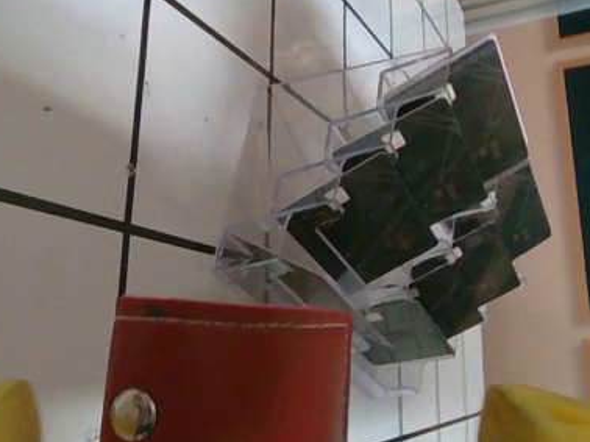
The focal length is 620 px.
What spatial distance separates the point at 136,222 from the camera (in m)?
0.225

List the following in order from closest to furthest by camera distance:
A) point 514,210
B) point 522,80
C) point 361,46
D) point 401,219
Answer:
point 401,219, point 514,210, point 361,46, point 522,80

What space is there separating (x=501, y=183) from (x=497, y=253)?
45mm

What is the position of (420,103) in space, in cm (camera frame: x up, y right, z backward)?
(5.0, 5.3, -26.6)

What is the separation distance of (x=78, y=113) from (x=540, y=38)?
0.777m

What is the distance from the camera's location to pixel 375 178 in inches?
10.62

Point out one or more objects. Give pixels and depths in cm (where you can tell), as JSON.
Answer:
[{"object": "clear slotted tray", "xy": [256, 161]}, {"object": "card holder", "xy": [220, 434]}, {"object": "black credit cards", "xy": [440, 161], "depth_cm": 28.9}]

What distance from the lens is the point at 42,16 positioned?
0.627ft

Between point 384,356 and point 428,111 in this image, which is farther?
point 384,356

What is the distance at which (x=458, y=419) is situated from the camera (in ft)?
1.996

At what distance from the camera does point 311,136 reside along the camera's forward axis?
1.196 feet

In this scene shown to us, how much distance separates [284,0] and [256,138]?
96mm

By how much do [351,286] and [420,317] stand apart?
5.6 cm

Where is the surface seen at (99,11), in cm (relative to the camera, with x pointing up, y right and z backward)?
(7.5, -7.0, -21.4)

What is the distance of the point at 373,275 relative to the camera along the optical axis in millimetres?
322

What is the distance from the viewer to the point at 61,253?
0.630ft

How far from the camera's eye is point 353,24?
0.446 metres

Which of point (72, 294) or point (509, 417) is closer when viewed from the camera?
point (509, 417)
